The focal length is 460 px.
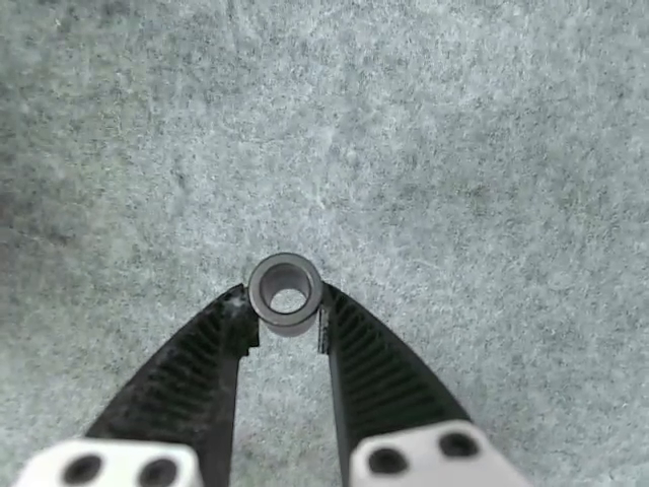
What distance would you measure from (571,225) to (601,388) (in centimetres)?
8.7

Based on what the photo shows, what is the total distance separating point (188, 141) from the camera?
0.19 m

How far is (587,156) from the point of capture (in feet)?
0.68

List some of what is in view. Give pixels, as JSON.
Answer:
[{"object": "sleeve", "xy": [287, 291]}]

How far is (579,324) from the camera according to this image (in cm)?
22.3

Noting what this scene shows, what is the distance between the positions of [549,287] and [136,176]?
0.19 m

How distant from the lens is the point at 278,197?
19.6 cm

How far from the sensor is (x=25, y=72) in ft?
0.58

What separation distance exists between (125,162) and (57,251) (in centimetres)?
4.7

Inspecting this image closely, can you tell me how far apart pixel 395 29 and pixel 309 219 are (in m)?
0.09

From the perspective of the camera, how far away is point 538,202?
208 millimetres

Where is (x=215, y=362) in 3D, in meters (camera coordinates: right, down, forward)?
(-0.023, 0.028, 0.102)

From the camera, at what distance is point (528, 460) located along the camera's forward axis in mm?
237

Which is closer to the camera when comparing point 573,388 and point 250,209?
point 250,209

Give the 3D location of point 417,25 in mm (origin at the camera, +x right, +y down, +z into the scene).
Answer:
(40, -86, 187)

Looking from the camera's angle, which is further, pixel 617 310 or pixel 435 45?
pixel 617 310

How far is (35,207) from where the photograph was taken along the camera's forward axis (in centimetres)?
18.6
